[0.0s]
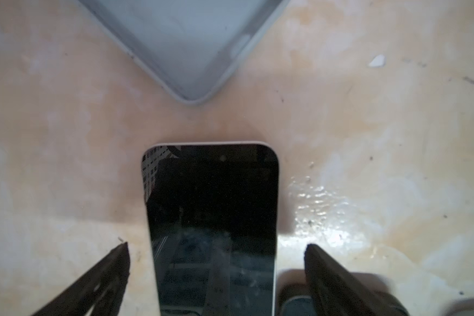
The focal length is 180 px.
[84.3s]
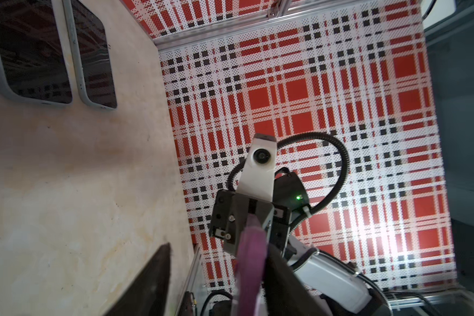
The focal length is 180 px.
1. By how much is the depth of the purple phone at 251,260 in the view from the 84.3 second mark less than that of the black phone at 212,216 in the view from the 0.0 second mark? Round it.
4 centimetres.
